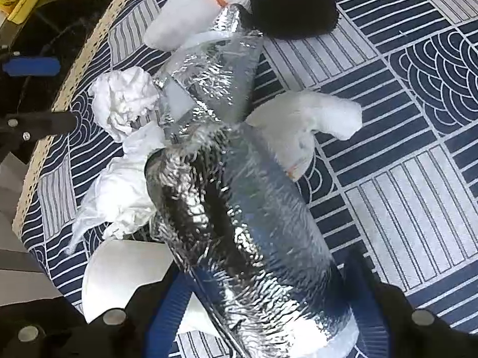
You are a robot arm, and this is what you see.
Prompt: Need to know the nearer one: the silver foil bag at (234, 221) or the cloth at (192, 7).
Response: I'd say the silver foil bag.

